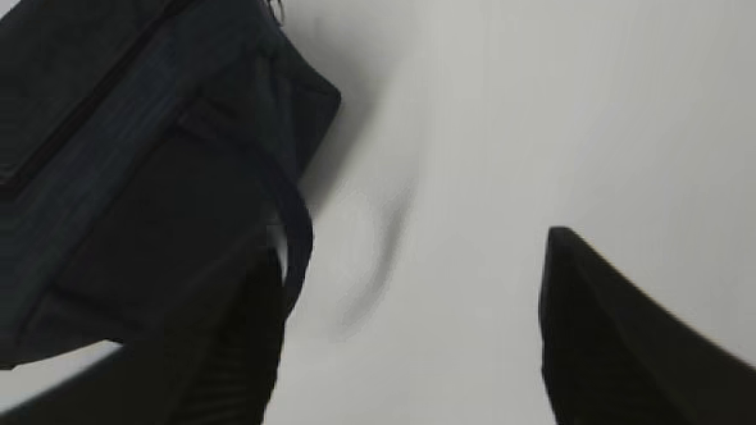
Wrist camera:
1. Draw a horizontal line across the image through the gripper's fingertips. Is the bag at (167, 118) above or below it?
above
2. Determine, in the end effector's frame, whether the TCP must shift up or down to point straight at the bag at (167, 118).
down
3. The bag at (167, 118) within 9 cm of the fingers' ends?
no
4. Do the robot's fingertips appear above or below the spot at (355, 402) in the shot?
above
